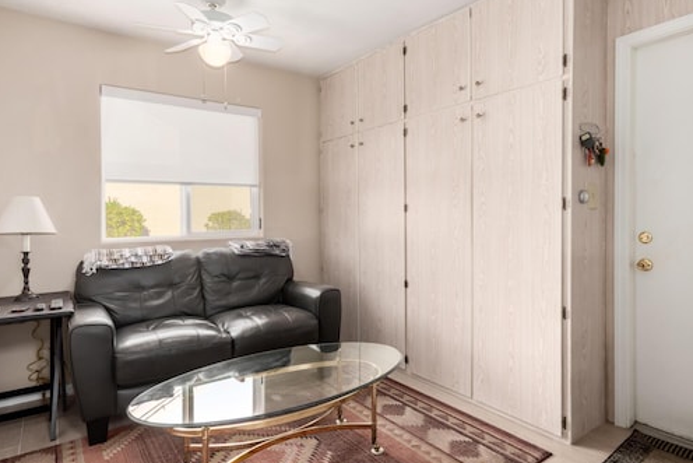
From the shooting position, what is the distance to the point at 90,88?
129 inches

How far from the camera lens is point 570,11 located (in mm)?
2245

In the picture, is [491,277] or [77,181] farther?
[77,181]

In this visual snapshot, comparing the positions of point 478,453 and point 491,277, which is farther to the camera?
point 491,277

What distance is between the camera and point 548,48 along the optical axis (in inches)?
91.9

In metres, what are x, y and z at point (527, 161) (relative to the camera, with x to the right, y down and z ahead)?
(1.05, -0.40, 2.46)

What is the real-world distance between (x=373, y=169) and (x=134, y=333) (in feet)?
6.80

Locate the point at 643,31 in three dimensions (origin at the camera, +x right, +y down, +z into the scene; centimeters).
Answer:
(164, -110, 230)

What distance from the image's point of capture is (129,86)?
3.41 m

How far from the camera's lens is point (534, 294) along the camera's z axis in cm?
245

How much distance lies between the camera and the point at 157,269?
10.8 feet

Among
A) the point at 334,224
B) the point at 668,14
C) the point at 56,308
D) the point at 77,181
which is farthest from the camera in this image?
the point at 334,224

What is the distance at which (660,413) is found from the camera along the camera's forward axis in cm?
237

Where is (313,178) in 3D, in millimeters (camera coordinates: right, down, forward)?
(-313, -526, 4353)

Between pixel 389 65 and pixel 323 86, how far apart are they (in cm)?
102

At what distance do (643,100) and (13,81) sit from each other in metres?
3.94

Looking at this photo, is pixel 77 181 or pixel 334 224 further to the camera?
pixel 334 224

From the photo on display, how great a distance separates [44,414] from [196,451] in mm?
1324

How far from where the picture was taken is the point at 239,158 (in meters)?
3.95

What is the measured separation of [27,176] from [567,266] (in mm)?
3476

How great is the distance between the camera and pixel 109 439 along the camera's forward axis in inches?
99.8

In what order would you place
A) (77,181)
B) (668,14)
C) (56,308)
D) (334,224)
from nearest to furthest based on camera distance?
(668,14), (56,308), (77,181), (334,224)

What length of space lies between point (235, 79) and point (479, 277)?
105 inches
